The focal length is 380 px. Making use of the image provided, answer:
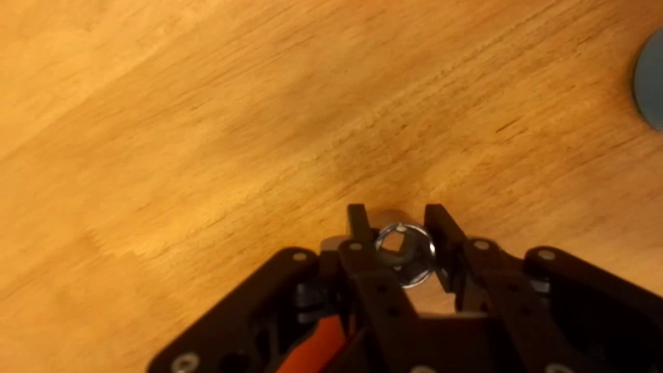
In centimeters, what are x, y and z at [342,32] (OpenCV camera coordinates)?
(0.4, -7.2, 17.6)

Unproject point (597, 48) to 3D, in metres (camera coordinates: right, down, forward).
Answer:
(0.116, -0.061, 0.166)

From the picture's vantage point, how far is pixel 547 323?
8.4 centimetres

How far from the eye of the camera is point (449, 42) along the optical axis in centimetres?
17.2

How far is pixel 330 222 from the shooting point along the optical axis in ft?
0.64

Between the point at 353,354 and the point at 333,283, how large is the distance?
0.04 m

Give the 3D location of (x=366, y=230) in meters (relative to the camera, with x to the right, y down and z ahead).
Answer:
(0.013, 0.016, 0.142)

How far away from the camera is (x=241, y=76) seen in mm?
185

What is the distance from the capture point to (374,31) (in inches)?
6.88

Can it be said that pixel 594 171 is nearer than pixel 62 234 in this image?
Yes

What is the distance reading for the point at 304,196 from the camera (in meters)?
0.19

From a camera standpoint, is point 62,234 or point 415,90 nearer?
point 415,90

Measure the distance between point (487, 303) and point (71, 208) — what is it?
0.21m

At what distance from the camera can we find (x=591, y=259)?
0.606 ft

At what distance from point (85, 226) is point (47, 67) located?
0.277 feet

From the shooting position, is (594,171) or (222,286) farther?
(222,286)

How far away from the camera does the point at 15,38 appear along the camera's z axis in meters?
0.19

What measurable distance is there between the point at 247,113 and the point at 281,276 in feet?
0.34

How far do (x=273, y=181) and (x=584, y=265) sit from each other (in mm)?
135

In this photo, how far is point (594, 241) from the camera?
0.18 metres

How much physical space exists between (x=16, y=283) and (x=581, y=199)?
30.8 centimetres

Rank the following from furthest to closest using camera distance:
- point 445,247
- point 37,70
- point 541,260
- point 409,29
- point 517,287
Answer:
point 37,70
point 409,29
point 445,247
point 541,260
point 517,287

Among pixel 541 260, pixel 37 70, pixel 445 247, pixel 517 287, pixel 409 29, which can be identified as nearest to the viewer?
pixel 517 287
